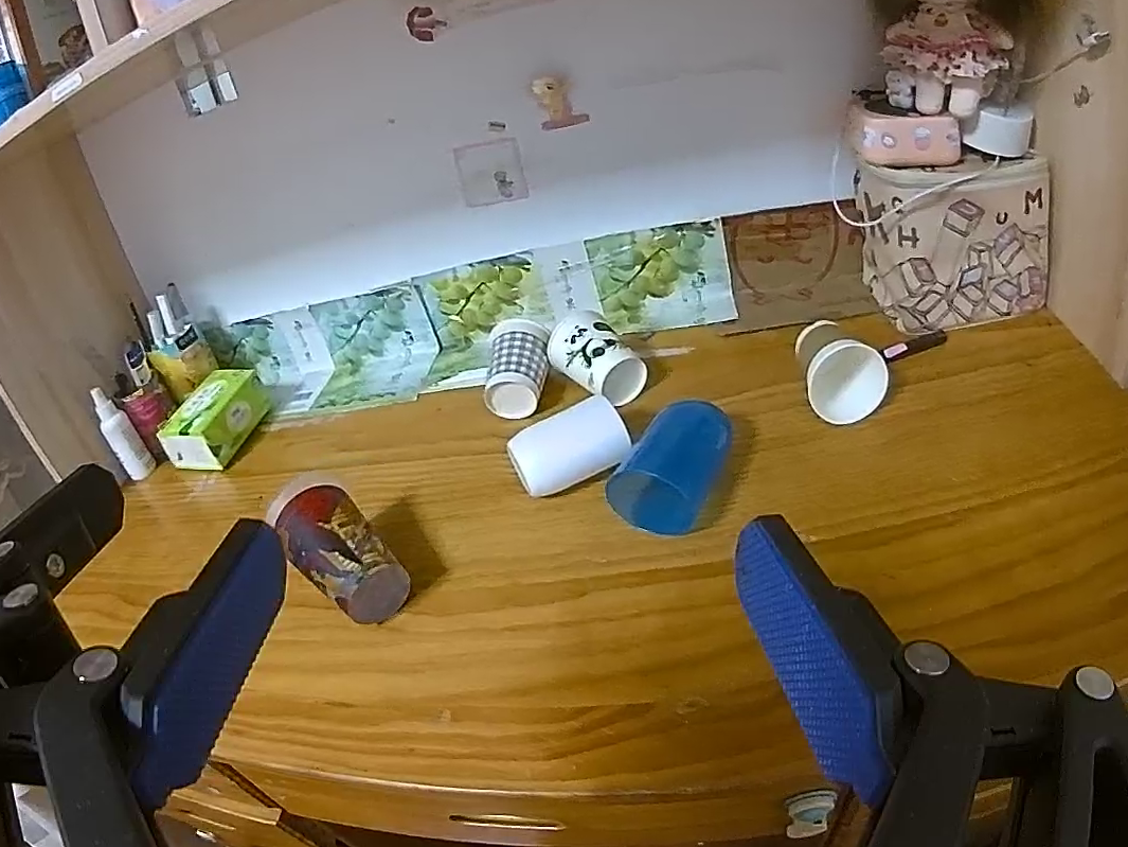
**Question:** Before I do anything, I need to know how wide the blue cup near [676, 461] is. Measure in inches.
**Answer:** 2.5in, roughly.

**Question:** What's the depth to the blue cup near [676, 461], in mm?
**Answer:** Somewhere near 445mm.

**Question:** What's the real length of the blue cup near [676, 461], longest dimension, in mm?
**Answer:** It comes to about 108mm.

